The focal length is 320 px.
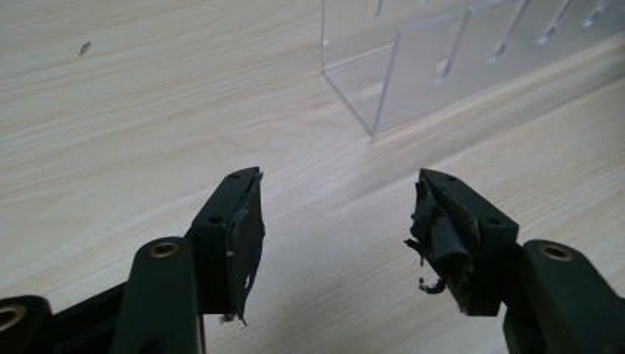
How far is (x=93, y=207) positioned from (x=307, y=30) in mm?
200

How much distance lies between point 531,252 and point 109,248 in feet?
0.575

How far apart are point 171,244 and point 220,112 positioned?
0.501 ft

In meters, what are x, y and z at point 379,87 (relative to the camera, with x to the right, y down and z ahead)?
(0.048, -0.062, 0.221)

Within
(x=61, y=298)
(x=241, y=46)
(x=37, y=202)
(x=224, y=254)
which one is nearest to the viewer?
(x=224, y=254)

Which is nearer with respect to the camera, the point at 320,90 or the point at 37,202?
the point at 37,202

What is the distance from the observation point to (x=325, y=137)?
0.199 m

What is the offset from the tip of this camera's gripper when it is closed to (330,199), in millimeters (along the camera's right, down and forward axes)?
(0, 6, 63)

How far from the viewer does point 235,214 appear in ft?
0.259

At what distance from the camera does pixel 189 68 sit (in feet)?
0.767

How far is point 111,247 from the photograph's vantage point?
6.28 inches

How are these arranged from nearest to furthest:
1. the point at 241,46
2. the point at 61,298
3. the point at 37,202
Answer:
1. the point at 61,298
2. the point at 37,202
3. the point at 241,46

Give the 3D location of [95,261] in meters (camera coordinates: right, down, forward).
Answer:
(-0.106, 0.042, 0.155)

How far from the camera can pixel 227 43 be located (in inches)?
9.85

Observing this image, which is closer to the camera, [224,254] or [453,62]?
[224,254]

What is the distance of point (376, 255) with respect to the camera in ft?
0.521

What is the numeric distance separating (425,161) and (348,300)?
0.308 feet

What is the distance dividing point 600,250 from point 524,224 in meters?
0.037

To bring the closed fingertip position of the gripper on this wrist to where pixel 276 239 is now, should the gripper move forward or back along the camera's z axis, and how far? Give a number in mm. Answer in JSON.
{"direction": "forward", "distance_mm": 50}

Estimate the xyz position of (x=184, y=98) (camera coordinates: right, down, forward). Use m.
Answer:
(-0.086, -0.053, 0.217)

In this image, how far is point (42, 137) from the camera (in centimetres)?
19.7

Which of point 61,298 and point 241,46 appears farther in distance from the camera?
point 241,46

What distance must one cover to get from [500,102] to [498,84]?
0.055 ft

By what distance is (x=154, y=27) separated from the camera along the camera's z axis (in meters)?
0.262

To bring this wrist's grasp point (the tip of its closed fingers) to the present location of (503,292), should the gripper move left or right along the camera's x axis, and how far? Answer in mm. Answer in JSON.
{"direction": "right", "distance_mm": 34}

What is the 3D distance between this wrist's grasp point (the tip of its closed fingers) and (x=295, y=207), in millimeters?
64

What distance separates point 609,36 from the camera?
0.251 m
